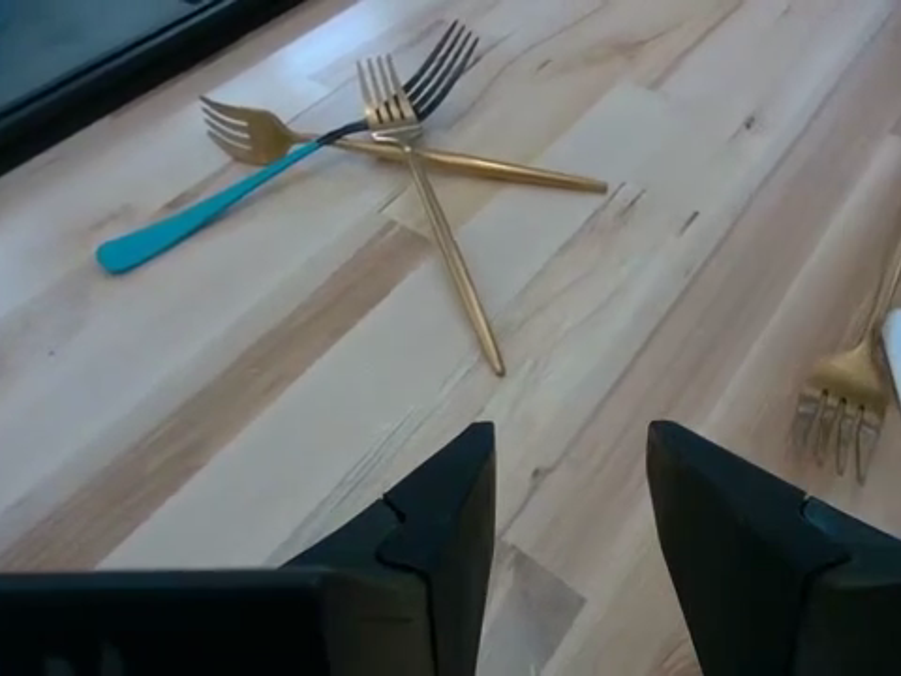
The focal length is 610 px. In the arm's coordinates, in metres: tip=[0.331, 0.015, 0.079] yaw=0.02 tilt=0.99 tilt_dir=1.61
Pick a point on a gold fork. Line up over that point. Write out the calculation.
Gold fork: at (845, 387)
Where the gripper would land: (561, 587)
Offset right in the image ≈ 0.102 m
Offset up in the image ≈ 0.064 m
Image right, in the arm's axes = (cos(yaw), sin(yaw)) = (cos(0.02), sin(0.02)) = (1.000, 0.020)
Image up, in the arm's axes = (-sin(yaw), cos(yaw)) = (-0.020, 1.000)
Move = offset right × image right + offset up × image up = 0.102 × (1.000, 0.020) + 0.064 × (-0.020, 1.000) = (0.101, 0.066) m
Target = tip + move = (0.331, 0.015) + (0.101, 0.066) = (0.432, 0.081) m
Distance to move = √(0.101² + 0.066²) = 0.121 m
Lined up before the move (within 0.02 m)? 0.121 ≥ 0.02, so no
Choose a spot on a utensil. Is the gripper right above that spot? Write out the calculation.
Utensil: at (395, 128)
Where the gripper would land: (561, 587)
Offset right in the image ≈ -0.074 m
Offset up in the image ≈ 0.219 m
Image right, in the arm's axes = (cos(yaw), sin(yaw)) = (cos(0.02), sin(0.02)) = (1.000, 0.020)
Image up, in the arm's axes = (-sin(yaw), cos(yaw)) = (-0.020, 1.000)
Move = offset right × image right + offset up × image up = -0.074 × (1.000, 0.020) + 0.219 × (-0.020, 1.000) = (-0.078, 0.218) m
Target = tip + move = (0.331, 0.015) + (-0.078, 0.218) = (0.253, 0.233) m
Distance to move = √((-0.078)² + 0.218²) = 0.232 m
Lined up (within 0.02 m)? 0.232 ≥ 0.02, so no
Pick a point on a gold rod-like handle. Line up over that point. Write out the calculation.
Gold rod-like handle: at (442, 228)
Where the gripper would land: (561, 587)
Offset right in the image ≈ -0.046 m
Offset up in the image ≈ 0.151 m
Image right, in the arm's axes = (cos(yaw), sin(yaw)) = (cos(0.02), sin(0.02)) = (1.000, 0.020)
Image up, in the arm's axes = (-sin(yaw), cos(yaw)) = (-0.020, 1.000)
Move = offset right × image right + offset up × image up = -0.046 × (1.000, 0.020) + 0.151 × (-0.020, 1.000) = (-0.049, 0.150) m
Target = tip + move = (0.331, 0.015) + (-0.049, 0.150) = (0.282, 0.165) m
Distance to move = √((-0.049)² + 0.150²) = 0.158 m
Lined up before the move (within 0.02 m)? 0.158 ≥ 0.02, so no
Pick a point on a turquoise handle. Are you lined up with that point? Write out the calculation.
Turquoise handle: at (137, 246)
Where the gripper would land: (561, 587)
Offset right in the image ≈ -0.186 m
Offset up in the image ≈ 0.151 m
Image right, in the arm's axes = (cos(yaw), sin(yaw)) = (cos(0.02), sin(0.02)) = (1.000, 0.020)
Image up, in the arm's axes = (-sin(yaw), cos(yaw)) = (-0.020, 1.000)
Move = offset right × image right + offset up × image up = -0.186 × (1.000, 0.020) + 0.151 × (-0.020, 1.000) = (-0.189, 0.147) m
Target = tip + move = (0.331, 0.015) + (-0.189, 0.147) = (0.142, 0.162) m
Distance to move = √((-0.189)² + 0.147²) = 0.239 m
Lined up (within 0.02 m)? 0.239 ≥ 0.02, so no
